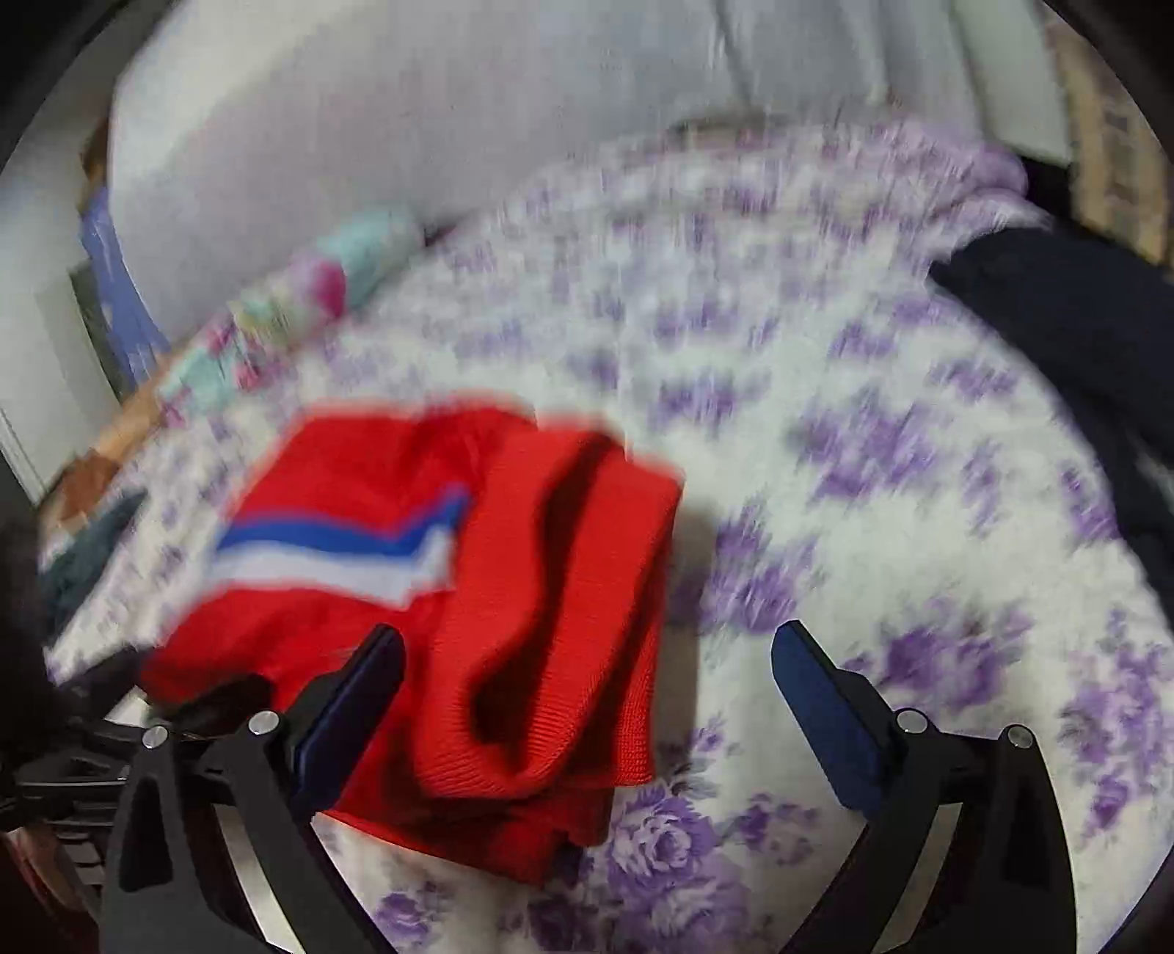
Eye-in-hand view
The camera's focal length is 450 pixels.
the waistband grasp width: 5.3 centimetres
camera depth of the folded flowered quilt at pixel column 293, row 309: 44.8 centimetres
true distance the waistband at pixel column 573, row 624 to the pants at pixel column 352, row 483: 12.1 centimetres
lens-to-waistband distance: 10.5 centimetres
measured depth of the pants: 17.1 centimetres
